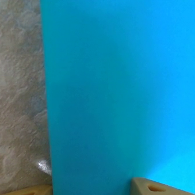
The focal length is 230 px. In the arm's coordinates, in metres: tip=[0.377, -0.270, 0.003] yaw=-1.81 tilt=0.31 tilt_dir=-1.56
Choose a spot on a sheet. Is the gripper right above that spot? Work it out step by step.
Sheet: pixel (134, 56)
Where the gripper would land: (88, 188)
Error right in the image ≈ 0.015 m
Error up in the image ≈ 0.054 m
Image right, in the arm's axes = (cos(yaw), sin(yaw)) = (cos(-1.81), sin(-1.81)) = (-0.237, -0.972)
Image up, in the arm's axes = (-sin(yaw), cos(yaw)) = (0.972, -0.237)
Move = error right × image right + error up × image up = 0.015 × (-0.237, -0.972) + 0.054 × (0.972, -0.237) = (0.049, -0.027) m
New position = tip + move = (0.377, -0.270) + (0.049, -0.027) = (0.426, -0.297) m
Length of the move = √(0.049² + (-0.027)²) = 0.056 m
Lined up (within 0.02 m)? 0.056 ≥ 0.02, so no
